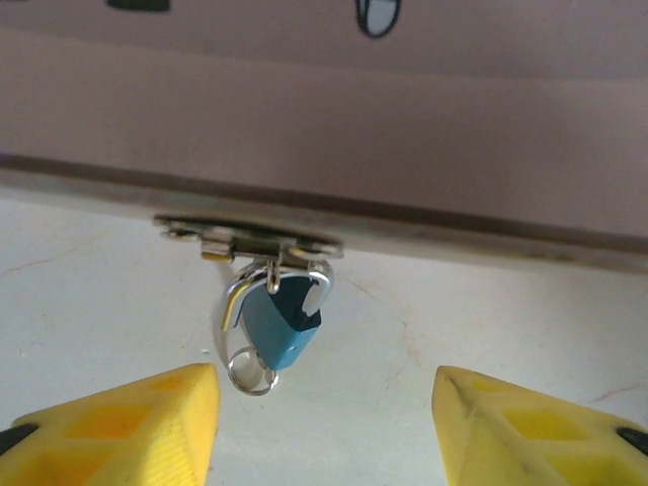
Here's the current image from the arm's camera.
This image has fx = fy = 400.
deeper object, the point at (459, 457) vs the point at (539, 326): The point at (539, 326)
the point at (539, 326)–the point at (501, 433) distance: 6.8 centimeters
camera depth of the point at (31, 366): 12.8 centimeters
the point at (136, 373) camera range: 12.6 centimeters
the point at (130, 362) depth estimate: 12.6 centimeters
depth reading for the point at (501, 433): 6.3 centimeters
direct distance the point at (31, 366)–the point at (27, 324): 1.4 centimeters
